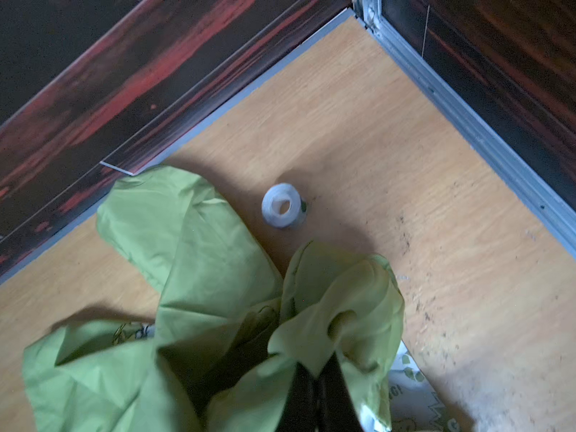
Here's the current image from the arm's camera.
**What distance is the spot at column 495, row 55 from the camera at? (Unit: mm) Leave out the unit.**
236

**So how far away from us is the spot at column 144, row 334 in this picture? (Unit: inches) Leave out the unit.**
14.5

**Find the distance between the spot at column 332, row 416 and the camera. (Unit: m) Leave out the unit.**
0.058

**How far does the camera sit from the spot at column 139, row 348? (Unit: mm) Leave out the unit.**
335

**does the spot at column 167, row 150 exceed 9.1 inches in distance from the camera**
yes

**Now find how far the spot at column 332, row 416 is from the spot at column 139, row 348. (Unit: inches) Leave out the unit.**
14.1

